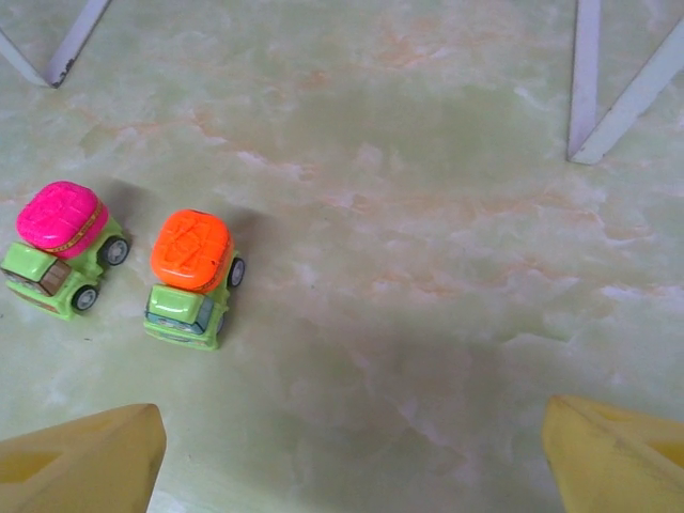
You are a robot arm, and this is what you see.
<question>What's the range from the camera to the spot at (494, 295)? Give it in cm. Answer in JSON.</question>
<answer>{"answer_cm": 17.6}</answer>
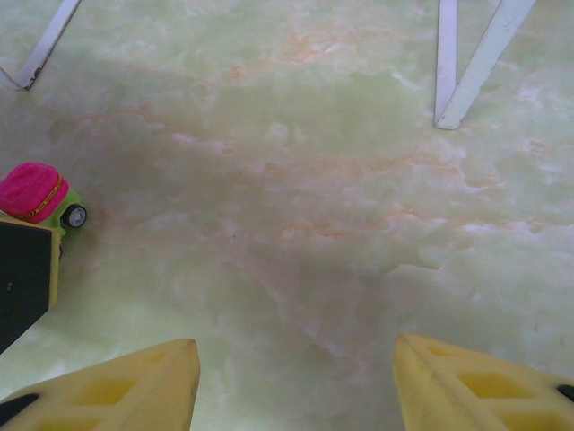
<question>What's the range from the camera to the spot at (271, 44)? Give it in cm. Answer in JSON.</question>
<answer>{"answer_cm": 24.2}</answer>
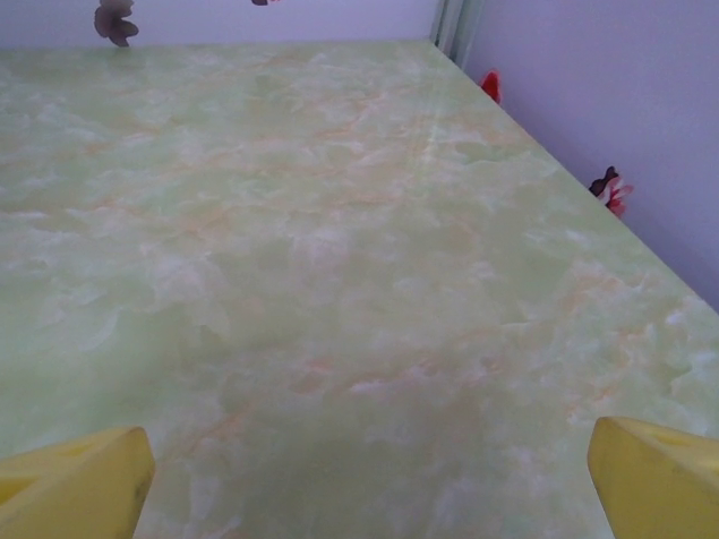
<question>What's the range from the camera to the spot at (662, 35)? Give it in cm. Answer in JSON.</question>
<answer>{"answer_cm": 27.9}</answer>
